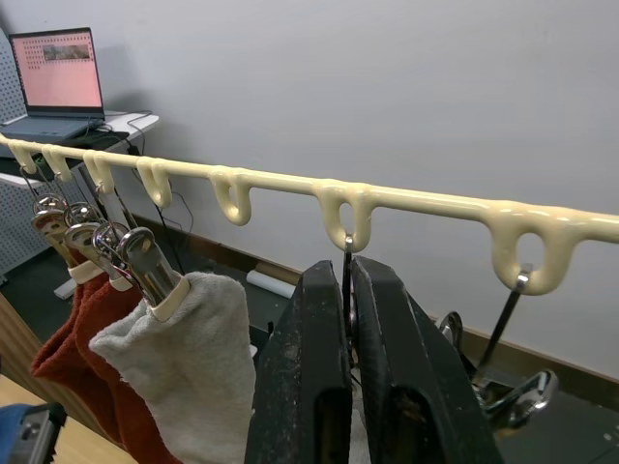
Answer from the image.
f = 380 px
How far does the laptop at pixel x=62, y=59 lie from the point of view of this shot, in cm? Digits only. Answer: 98.0
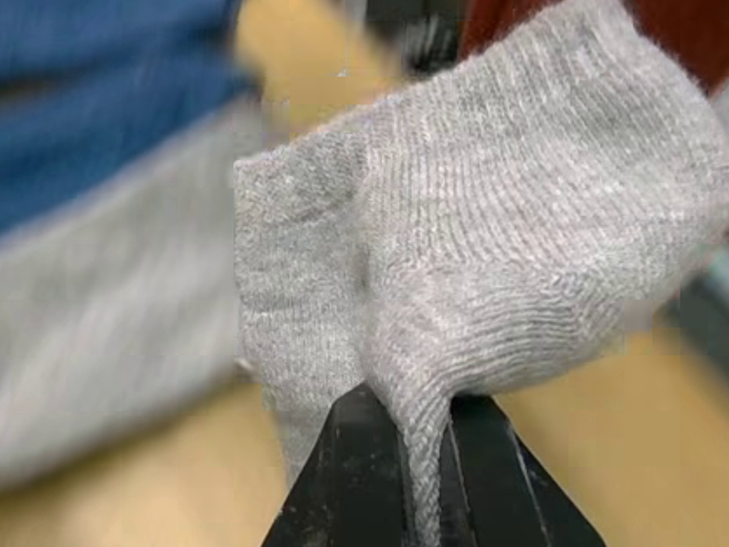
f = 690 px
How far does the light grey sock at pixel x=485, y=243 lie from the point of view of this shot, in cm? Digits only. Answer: 8.9
